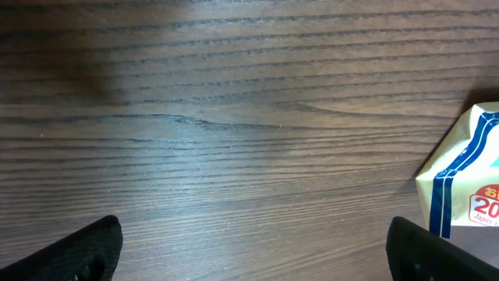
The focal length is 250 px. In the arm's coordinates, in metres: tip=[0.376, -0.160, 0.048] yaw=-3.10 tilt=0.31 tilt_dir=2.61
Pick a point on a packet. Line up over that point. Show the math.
Packet: at (458, 176)
Spot straight below the gripper: (221, 142)
Gap right in the image ~ 0.183 m
Gap up in the image ~ -0.054 m
Image right, in the arm's axes = (cos(yaw), sin(yaw)) = (cos(-3.10), sin(-3.10)) = (-0.999, -0.042)
Image up, in the arm's axes = (-sin(yaw), cos(yaw)) = (0.042, -0.999)
Move = gap right * image right + gap up * image up = 0.183 * (-0.999, -0.042) + (-0.054) * (0.042, -0.999) = (-0.185, 0.046) m
Goal = tip + move = (0.376, -0.160) + (-0.185, 0.046) = (0.191, -0.114) m
Length of the move = sqrt((-0.185)**2 + 0.046**2) = 0.191 m
Already lined up (within 0.02 m)? 0.191 >= 0.02, so no
